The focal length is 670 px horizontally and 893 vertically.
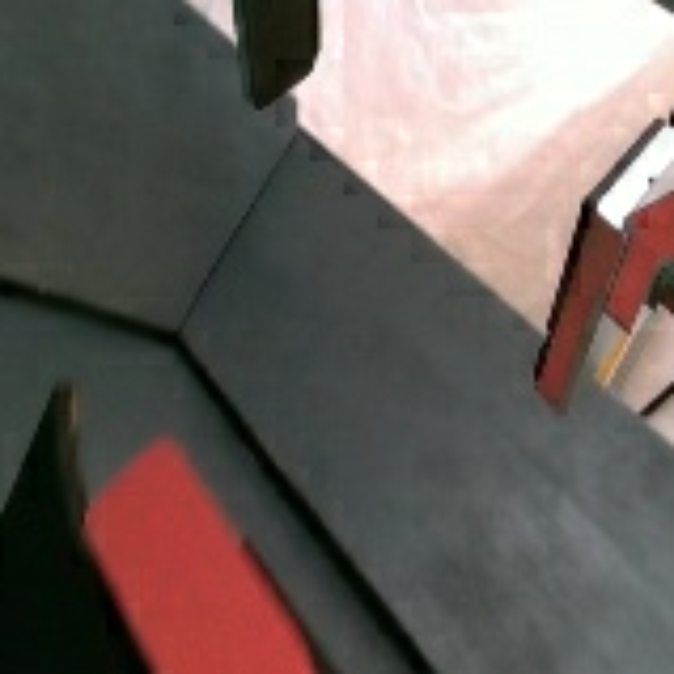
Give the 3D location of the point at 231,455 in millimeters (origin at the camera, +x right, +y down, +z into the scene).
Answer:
(-64, 54, 407)

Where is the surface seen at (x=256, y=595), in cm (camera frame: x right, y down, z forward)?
(-1.6, 4.0, 13.6)

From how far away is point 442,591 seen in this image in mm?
360

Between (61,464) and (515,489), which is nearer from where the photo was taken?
(61,464)

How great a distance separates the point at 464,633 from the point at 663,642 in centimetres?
10.5

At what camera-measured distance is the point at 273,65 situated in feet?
0.50

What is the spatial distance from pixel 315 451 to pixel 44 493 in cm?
25.9

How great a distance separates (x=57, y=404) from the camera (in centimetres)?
16.8

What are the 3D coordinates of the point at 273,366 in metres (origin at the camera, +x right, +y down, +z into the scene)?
(-0.043, 0.015, 0.456)

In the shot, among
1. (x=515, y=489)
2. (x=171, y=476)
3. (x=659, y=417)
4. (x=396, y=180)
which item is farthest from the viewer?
(x=396, y=180)

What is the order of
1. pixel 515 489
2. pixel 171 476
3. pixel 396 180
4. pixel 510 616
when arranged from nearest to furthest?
pixel 171 476 < pixel 510 616 < pixel 515 489 < pixel 396 180

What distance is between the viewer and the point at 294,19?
152 millimetres

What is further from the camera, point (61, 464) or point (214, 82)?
point (214, 82)

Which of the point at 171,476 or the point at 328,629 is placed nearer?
the point at 171,476

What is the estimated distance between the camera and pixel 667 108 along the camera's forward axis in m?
0.53

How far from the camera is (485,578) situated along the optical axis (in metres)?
0.36

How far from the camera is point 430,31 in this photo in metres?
0.66

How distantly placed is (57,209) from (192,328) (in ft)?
0.37

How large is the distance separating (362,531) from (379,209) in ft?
0.76

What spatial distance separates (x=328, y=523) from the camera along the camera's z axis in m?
0.39

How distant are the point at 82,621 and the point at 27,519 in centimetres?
2.8

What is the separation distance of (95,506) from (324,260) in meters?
0.37

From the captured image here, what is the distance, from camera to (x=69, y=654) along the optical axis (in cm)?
15.3
